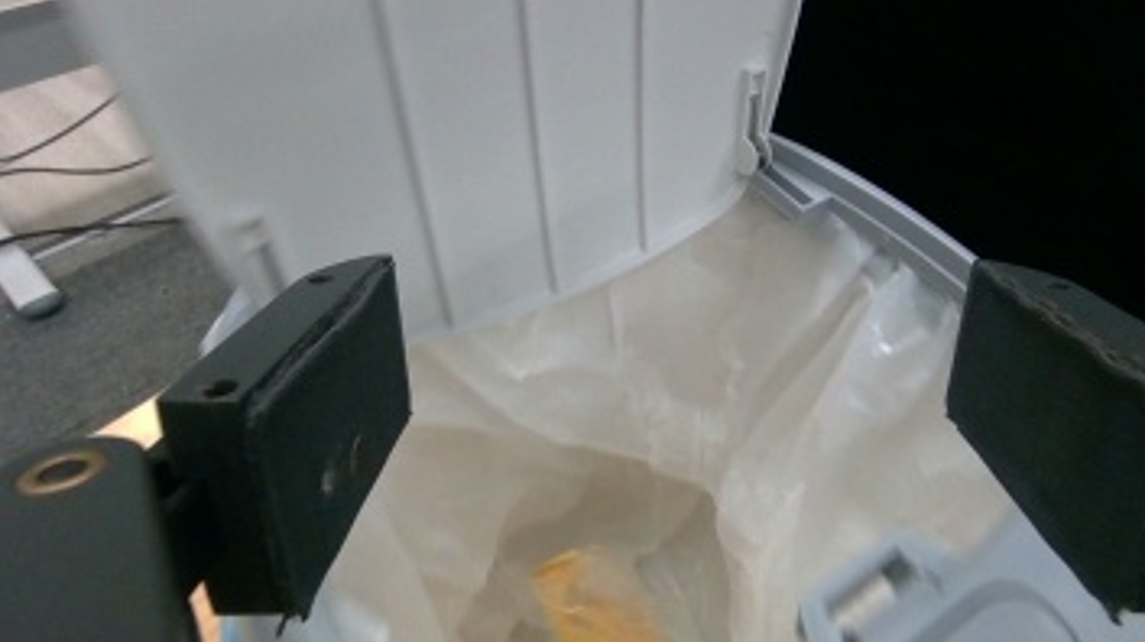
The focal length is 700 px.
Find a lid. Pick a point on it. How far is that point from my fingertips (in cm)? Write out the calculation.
Where the fingertips would meet: pixel (699, 348), depth ≈ 11.2 cm
Lid: pixel (462, 95), depth ≈ 16.3 cm
Forward = object depth - fingertip depth = 16.3 - 11.2 = 5.1 cm
Right of the fingertips ≈ -5.0 cm
Down from the fingertips ≈ -5.6 cm
Straight-line distance = sqrt(forward^2 + right^2 + down^2) = sqrt(5.1^2 + (-5.0)^2 + (-5.6)^2) = 9.1 cm
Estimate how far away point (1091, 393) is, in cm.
7.6
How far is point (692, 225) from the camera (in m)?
0.229
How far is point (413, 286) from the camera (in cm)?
18.4
